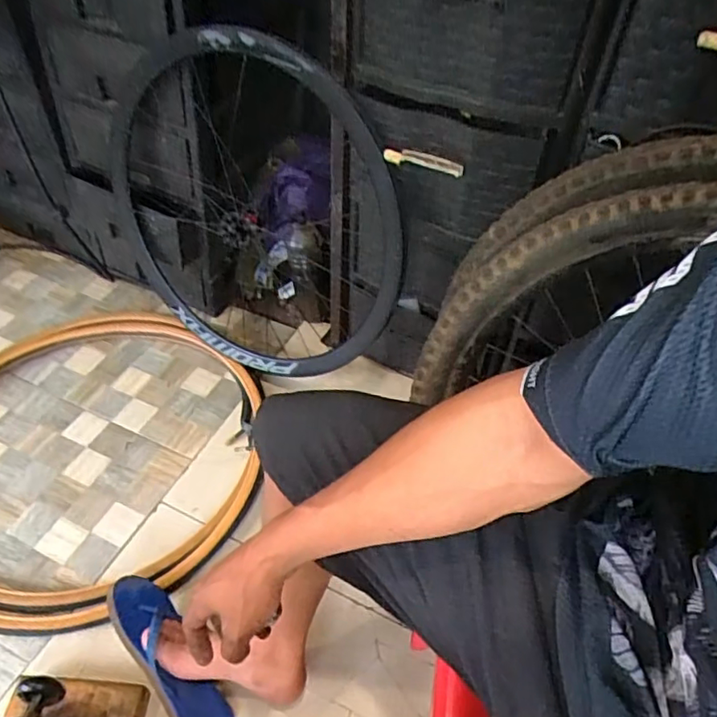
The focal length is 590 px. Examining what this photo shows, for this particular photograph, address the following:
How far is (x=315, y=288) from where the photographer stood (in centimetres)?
132.8

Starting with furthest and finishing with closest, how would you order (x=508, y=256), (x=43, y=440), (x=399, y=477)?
(x=43, y=440) → (x=508, y=256) → (x=399, y=477)

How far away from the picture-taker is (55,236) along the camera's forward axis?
1.499m

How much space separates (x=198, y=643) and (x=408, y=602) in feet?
0.676

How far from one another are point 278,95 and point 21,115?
53.7cm

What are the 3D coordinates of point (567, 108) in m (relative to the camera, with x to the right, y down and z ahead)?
(0.273, -0.326, 0.770)

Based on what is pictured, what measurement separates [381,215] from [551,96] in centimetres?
31.1

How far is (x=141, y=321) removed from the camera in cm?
134.8

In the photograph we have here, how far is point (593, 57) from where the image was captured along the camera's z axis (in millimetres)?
732

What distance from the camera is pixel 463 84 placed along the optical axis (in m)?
0.817

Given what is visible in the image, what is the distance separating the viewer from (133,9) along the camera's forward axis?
3.212 feet

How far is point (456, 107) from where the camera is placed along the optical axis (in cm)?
84.5

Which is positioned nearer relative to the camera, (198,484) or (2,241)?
(198,484)

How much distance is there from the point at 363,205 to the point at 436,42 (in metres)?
0.275

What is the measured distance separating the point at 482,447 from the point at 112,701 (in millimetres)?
731

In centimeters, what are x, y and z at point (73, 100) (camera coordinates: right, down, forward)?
(-55.6, -50.4, 114.9)

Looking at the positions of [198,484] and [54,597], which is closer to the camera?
[54,597]

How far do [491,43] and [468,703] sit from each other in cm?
75.2

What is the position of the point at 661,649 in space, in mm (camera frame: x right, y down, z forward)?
(197, 189, 383)

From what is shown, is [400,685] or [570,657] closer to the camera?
[570,657]

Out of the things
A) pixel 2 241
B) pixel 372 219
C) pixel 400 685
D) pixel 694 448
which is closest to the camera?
pixel 694 448

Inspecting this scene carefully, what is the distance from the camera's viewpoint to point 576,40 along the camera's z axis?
73.1 cm

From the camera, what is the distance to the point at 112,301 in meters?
1.416
